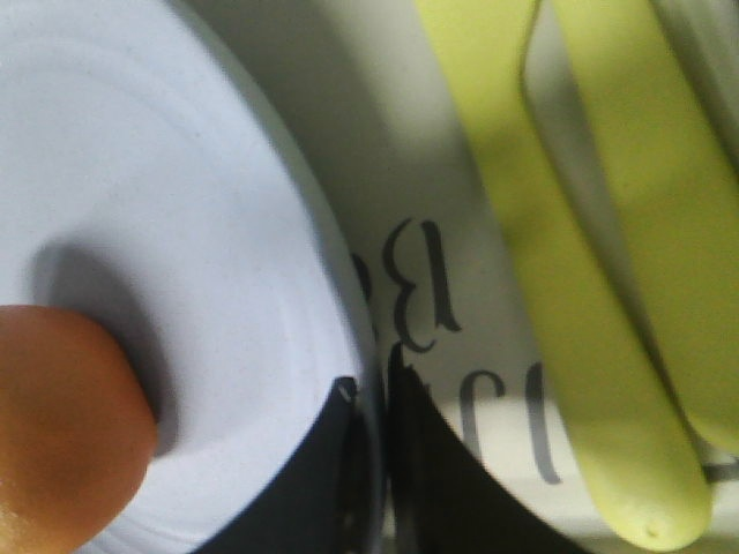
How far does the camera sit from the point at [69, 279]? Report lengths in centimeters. about 17.3 cm
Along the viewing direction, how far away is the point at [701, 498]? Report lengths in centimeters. about 10.3 cm
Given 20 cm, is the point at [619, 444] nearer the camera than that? yes
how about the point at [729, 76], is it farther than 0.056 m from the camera yes
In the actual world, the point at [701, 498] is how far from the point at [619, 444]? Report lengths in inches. about 0.6 in
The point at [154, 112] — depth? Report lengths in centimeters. about 13.4 cm
